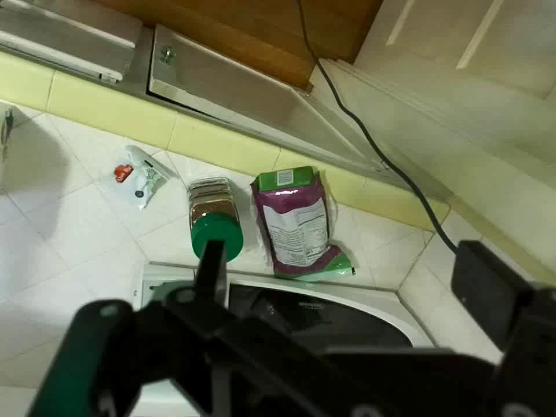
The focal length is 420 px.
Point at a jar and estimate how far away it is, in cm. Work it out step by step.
Pixel: (215, 218)
Edges: (189, 223), (238, 217)
Span in pixels = sqrt((238 - 189)**2 + (223 - 217)**2) = 49 px
Physical span ~ 6.5 cm
Distance from the camera = focal length * physical span / span in pixels = 420 * 6.5 / 49 = 55.7 cm
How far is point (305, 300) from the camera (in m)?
0.691
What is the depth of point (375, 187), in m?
0.672
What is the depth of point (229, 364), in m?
0.090
